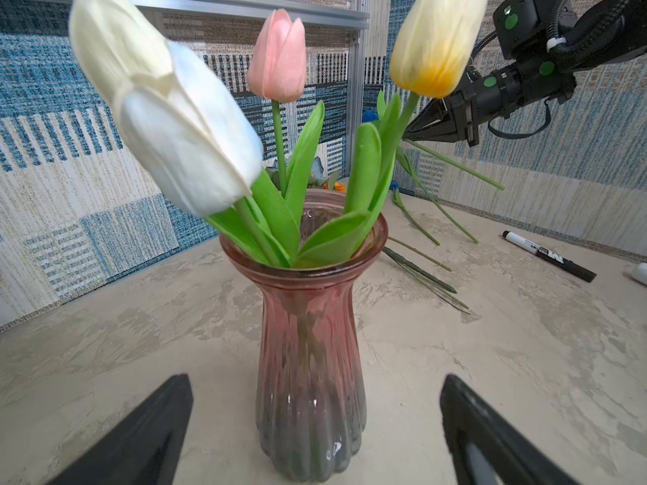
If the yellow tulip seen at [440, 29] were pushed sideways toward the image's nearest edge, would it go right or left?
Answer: Right
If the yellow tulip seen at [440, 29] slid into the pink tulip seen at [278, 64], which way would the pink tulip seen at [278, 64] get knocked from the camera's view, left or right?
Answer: Left
